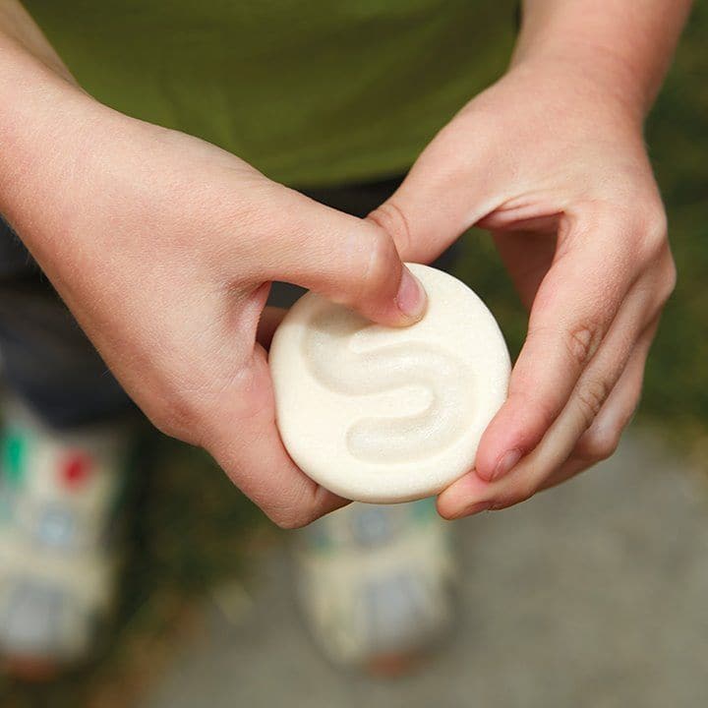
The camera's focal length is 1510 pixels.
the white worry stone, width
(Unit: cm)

Approximately 6.0 centimeters

